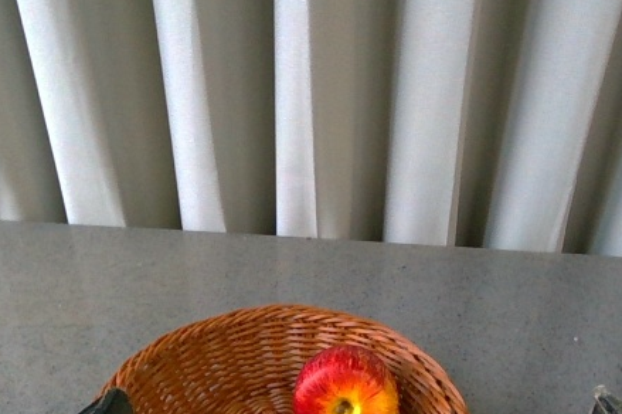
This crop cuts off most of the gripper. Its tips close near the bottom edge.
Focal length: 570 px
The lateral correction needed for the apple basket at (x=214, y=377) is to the left.
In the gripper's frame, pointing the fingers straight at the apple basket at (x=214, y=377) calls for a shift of 7.5 centimeters left and 19.9 centimeters down.
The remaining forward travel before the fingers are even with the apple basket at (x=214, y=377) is 25.8 centimeters.
